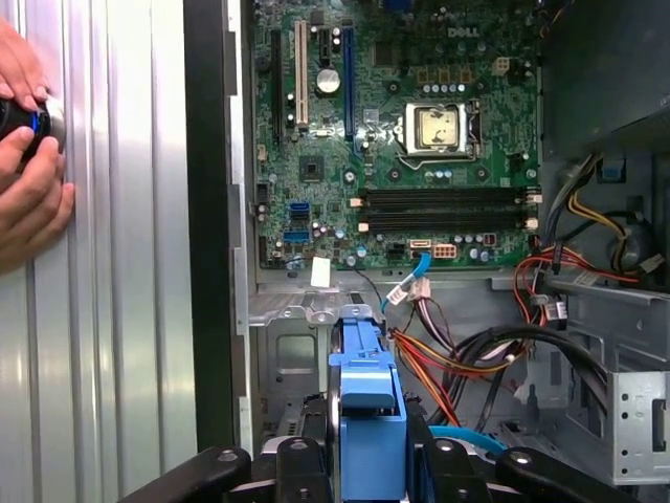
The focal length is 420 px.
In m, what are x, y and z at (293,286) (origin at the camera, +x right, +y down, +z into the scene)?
(-0.036, 0.026, 0.366)

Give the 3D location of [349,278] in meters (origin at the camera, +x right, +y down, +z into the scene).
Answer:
(0.013, 0.019, 0.366)

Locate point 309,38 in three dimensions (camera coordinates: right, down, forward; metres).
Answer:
(-0.022, -0.186, 0.351)

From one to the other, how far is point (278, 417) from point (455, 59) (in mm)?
353

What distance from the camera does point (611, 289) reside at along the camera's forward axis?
0.264 m

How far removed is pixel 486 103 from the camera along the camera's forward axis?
1.168 ft

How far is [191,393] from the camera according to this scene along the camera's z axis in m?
0.380

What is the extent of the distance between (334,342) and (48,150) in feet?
0.991

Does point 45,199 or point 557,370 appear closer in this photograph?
point 557,370

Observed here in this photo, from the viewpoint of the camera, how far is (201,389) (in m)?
0.204

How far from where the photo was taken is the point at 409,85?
355 millimetres

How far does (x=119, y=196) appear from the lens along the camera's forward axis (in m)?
0.375

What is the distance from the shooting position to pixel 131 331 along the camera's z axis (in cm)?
37.8

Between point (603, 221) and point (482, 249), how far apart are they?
0.092m

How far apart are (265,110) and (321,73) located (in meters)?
0.057

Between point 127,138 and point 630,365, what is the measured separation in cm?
42.7

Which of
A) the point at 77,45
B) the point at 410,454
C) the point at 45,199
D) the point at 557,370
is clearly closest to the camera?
the point at 410,454

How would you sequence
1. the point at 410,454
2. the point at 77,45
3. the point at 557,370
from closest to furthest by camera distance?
1. the point at 410,454
2. the point at 557,370
3. the point at 77,45

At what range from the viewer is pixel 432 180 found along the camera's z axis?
35.8 centimetres

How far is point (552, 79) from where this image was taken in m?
0.352

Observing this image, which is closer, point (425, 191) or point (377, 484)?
point (377, 484)

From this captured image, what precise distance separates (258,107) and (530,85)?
0.237 meters

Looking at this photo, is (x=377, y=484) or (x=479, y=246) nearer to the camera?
(x=377, y=484)
